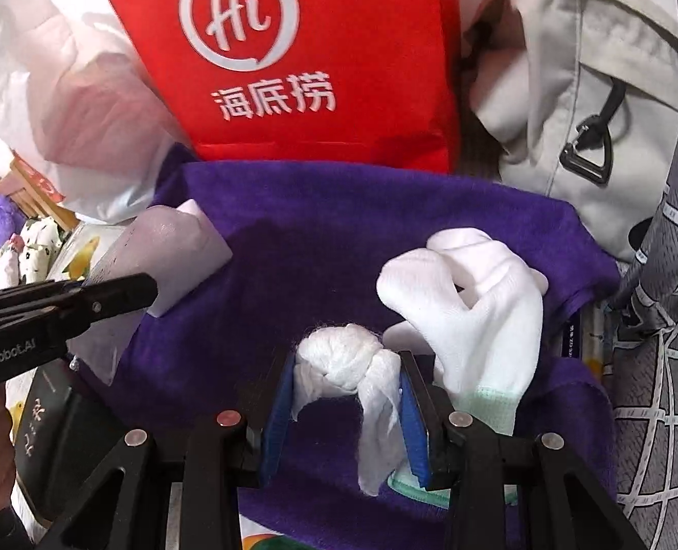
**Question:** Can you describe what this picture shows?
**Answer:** A gripper holds a knotted bundle of soft material above a spread-out cloth, with a glove beside it and several bags around the edges.

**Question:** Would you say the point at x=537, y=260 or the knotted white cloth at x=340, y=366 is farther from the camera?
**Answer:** The point at x=537, y=260.

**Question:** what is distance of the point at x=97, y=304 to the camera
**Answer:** 12.0cm.

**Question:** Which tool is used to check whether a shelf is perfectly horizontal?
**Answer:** A spirit level

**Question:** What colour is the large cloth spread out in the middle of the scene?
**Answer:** Purple

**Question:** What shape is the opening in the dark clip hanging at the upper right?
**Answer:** Roughly triangular

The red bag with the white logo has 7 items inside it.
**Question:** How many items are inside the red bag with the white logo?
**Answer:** 7 items

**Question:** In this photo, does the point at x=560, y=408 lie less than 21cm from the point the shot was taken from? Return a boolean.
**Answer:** True

